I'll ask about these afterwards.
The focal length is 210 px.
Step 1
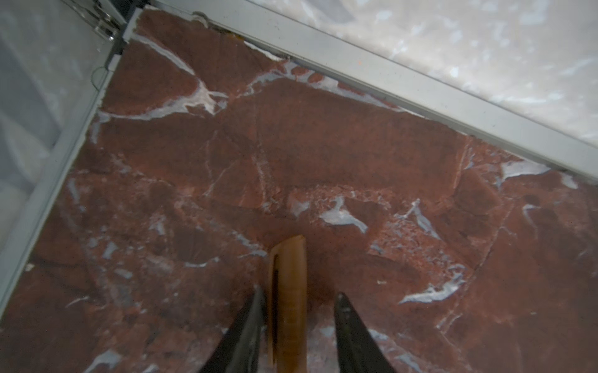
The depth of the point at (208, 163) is 10 cm.
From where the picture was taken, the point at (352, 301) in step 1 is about 10 cm away.
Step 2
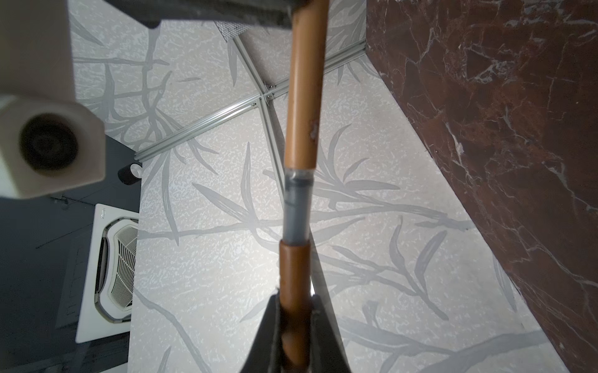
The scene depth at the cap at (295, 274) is 8 cm.
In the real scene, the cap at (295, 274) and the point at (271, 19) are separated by 8 cm, point to point.
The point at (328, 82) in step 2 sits 74 cm from the camera.
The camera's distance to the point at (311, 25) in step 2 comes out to 6 cm.
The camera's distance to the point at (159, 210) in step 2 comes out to 75 cm.
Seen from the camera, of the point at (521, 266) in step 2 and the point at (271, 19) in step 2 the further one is the point at (521, 266) in step 2.
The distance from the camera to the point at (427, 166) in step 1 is 11 cm.
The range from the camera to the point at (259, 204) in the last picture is 65 cm.
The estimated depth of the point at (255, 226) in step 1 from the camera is 10 cm.
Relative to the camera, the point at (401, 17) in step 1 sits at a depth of 11 cm.
